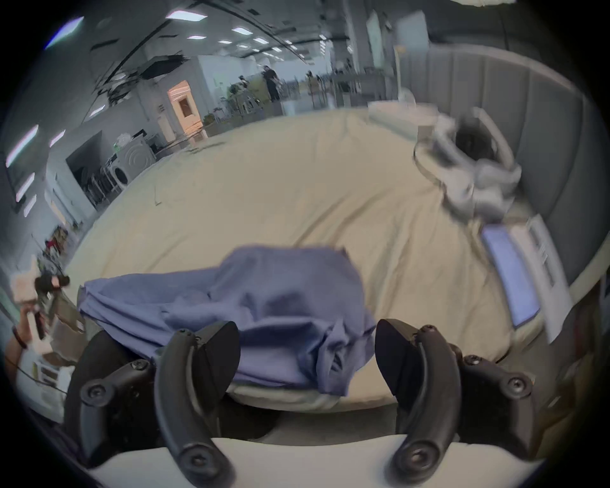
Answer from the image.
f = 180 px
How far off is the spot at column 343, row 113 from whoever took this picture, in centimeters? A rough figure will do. Depth: 69 centimeters.
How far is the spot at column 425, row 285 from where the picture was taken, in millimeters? I'd estimate 178 millimeters.
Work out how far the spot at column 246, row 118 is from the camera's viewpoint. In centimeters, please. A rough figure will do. I'd estimate 402 centimeters.
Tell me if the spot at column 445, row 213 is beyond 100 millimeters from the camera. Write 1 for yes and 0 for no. 1
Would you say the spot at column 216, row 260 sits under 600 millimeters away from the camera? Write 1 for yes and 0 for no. 1
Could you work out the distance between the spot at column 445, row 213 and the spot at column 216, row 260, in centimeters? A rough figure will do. Close to 37 centimeters.
